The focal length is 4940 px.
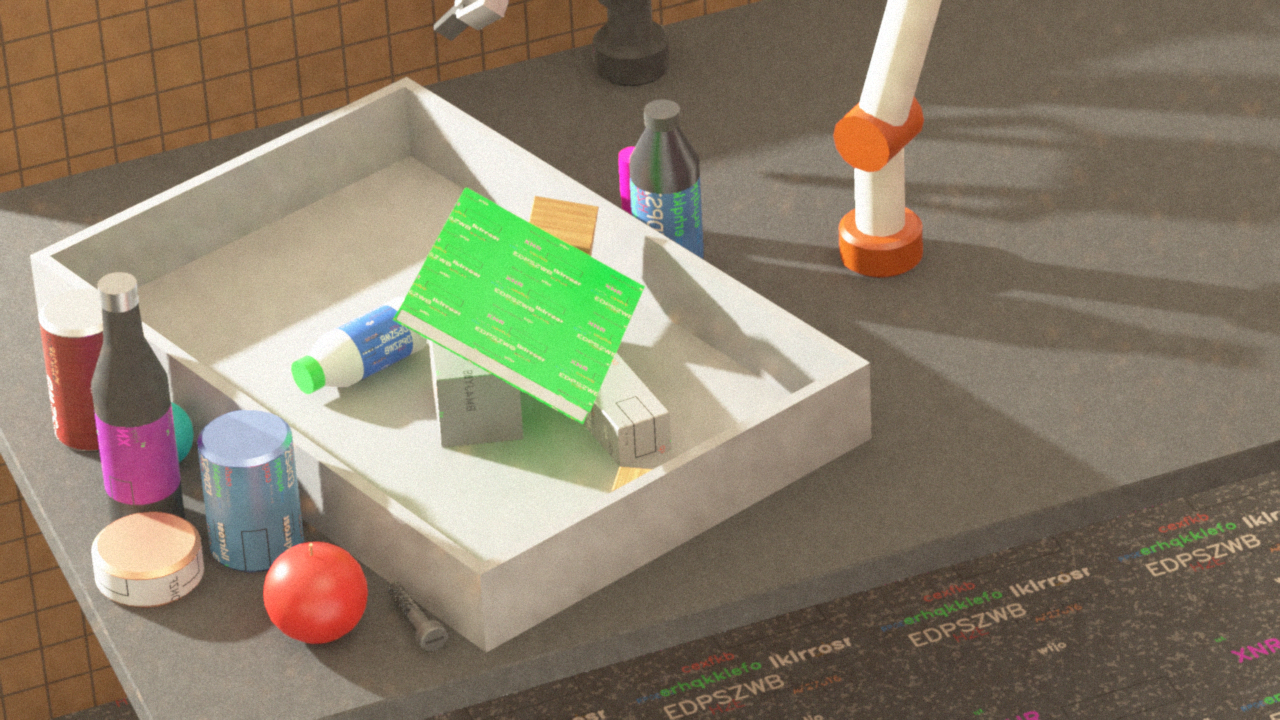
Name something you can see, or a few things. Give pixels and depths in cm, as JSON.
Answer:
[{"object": "bottle", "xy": [133, 410], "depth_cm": 384.5}]

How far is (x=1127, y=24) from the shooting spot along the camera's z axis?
4492 mm

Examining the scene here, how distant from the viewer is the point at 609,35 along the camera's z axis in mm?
4442

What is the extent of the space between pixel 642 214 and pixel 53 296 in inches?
19.55

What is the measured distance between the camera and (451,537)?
390.5cm

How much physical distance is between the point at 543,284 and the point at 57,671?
964 millimetres

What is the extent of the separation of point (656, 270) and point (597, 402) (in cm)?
18.5

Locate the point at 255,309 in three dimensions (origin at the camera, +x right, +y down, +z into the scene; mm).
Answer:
(-325, -43, 4177)

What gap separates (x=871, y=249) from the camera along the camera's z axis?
4.16 meters

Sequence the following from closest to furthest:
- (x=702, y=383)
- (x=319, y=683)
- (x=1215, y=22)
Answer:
(x=319, y=683)
(x=702, y=383)
(x=1215, y=22)

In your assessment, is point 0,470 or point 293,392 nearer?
point 293,392

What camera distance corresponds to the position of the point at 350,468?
398.6cm

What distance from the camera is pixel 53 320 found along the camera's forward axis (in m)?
3.97

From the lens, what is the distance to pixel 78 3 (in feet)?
14.30

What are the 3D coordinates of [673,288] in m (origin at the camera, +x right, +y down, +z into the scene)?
(0.028, -0.059, 4.111)

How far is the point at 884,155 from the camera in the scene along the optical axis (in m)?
4.10

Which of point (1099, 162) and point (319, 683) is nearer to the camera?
point (319, 683)

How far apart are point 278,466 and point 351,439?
191mm
